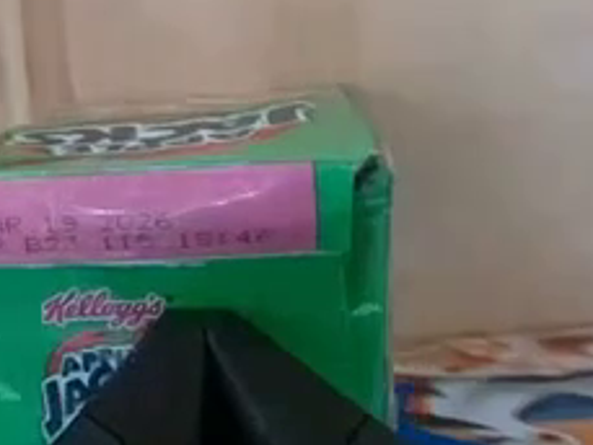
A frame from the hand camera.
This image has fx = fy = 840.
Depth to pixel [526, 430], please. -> About 7.4 inches from the camera.
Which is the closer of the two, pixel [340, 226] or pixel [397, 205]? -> Pixel [340, 226], by the look of it.
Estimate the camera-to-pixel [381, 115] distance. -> Its depth is about 9.0 inches.
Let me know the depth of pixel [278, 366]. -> The depth is 3.4 inches.
